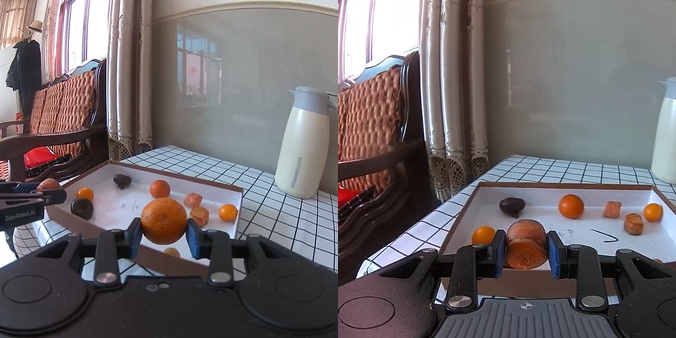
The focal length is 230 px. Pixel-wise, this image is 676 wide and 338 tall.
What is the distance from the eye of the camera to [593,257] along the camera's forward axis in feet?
0.28

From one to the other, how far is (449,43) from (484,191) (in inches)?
18.71

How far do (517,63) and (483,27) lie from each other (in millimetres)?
167

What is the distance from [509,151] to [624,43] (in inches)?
20.47

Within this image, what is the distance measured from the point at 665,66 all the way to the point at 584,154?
0.38 meters

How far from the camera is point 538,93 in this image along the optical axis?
0.68 metres

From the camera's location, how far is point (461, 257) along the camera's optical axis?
0.09 metres

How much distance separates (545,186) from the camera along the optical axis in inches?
15.84

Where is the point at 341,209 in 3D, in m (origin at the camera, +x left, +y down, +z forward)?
(0.560, 0.126, 0.605)

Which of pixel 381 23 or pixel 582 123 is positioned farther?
pixel 381 23

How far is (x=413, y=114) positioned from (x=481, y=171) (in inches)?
12.48

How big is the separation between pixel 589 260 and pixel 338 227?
75.8cm

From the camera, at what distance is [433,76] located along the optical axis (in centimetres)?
63.3

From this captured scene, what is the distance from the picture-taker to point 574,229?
13.21 inches

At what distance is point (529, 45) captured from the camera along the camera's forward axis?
2.113 ft

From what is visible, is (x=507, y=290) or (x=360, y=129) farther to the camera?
(x=360, y=129)

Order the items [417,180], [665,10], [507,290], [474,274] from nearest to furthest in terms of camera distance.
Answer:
[474,274] < [507,290] < [665,10] < [417,180]

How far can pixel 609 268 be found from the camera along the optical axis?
8.5 centimetres

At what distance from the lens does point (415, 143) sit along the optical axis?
0.73m

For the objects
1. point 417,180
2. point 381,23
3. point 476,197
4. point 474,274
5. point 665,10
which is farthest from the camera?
point 381,23

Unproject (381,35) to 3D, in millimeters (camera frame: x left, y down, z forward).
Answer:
(786, -824, 1051)

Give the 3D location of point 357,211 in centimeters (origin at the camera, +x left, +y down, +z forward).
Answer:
(48.0, 12.7, 59.7)

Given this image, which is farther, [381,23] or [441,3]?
[381,23]
